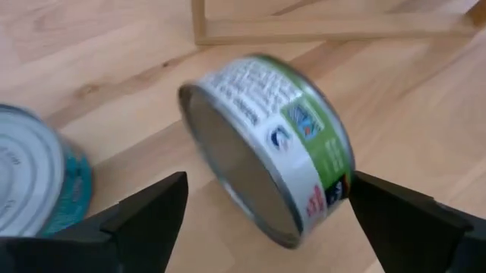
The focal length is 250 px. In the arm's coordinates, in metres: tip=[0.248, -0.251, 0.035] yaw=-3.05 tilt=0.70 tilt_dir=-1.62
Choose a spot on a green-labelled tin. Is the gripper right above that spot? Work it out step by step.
Green-labelled tin: pixel (270, 144)
Where the gripper would land: (267, 181)
Offset right in the image ≈ -0.004 m
Offset up in the image ≈ 0.006 m
Image right, in the arm's axes = (cos(yaw), sin(yaw)) = (cos(-3.05), sin(-3.05)) = (-0.996, -0.091)
Image up, in the arm's axes = (-sin(yaw), cos(yaw)) = (0.091, -0.996)
Move = offset right × image right + offset up × image up = -0.004 × (-0.996, -0.091) + 0.006 × (0.091, -0.996) = (0.005, -0.006) m
Goal = tip + move = (0.248, -0.251) + (0.005, -0.006) = (0.253, -0.257) m
Length of the move = √(0.005² + (-0.006)²) = 0.008 m
Lined up (within 0.02 m)? 0.008 < 0.02, so yes
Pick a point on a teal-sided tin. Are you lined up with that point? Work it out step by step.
Teal-sided tin: pixel (38, 182)
Where the gripper would land: (267, 181)
Offset right in the image ≈ -0.107 m
Offset up in the image ≈ 0.001 m
Image right, in the arm's axes = (cos(yaw), sin(yaw)) = (cos(-3.05), sin(-3.05)) = (-0.996, -0.091)
Image up, in the arm's axes = (-sin(yaw), cos(yaw)) = (0.091, -0.996)
Move = offset right × image right + offset up × image up = -0.107 × (-0.996, -0.091) + 0.001 × (0.091, -0.996) = (0.107, 0.009) m
Goal = tip + move = (0.248, -0.251) + (0.107, 0.009) = (0.355, -0.242) m
Length of the move = √(0.107² + 0.009²) = 0.107 m
Lined up (within 0.02 m)? 0.107 ≥ 0.02, so no
